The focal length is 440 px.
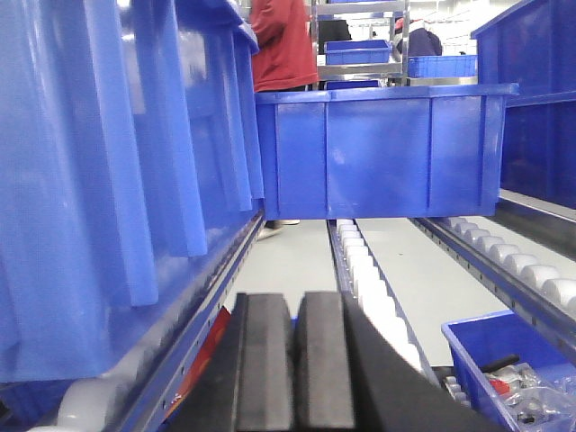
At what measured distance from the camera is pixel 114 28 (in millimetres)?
192

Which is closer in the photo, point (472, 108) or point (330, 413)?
point (330, 413)

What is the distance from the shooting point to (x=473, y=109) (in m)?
0.58

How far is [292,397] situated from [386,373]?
17 millimetres

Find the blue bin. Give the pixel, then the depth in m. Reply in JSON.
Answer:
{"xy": [100, 153], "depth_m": 0.197}

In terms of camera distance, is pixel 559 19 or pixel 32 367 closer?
pixel 32 367

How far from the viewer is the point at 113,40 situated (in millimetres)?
192

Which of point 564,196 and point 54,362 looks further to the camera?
point 564,196

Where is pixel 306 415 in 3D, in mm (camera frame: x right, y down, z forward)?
(4, 36, 75)

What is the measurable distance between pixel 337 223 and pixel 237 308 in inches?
23.53

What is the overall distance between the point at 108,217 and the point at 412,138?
0.48 meters

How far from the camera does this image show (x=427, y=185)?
610mm

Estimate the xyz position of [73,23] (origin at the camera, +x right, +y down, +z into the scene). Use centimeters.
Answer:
(-8.5, -7.2, 18.2)

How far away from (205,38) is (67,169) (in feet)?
0.75

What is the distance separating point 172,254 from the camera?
0.28 metres

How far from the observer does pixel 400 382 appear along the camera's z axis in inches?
3.01

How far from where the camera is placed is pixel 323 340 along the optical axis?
0.294ft

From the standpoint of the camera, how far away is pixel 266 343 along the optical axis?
9.0cm
